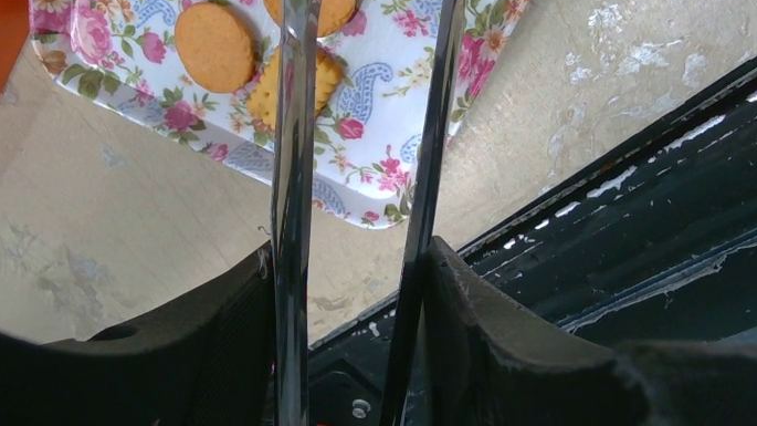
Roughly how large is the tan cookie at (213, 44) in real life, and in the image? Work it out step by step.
Actual size: about 4.2 cm
Edge pixels: (194, 6), (236, 89)
Size in pixels = sqrt((236 - 194)^2 + (89 - 6)^2) = 93 px
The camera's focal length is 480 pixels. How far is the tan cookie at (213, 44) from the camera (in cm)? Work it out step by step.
Depth = focal length * actual size / size in pixels = 480 * 4.2 / 93 = 21.7 cm
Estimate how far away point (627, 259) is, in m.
0.240
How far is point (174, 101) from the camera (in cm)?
25.4
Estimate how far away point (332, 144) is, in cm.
24.6
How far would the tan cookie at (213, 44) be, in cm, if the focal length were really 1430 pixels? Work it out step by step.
Depth = focal length * actual size / size in pixels = 1430 * 4.2 / 93 = 64.6 cm
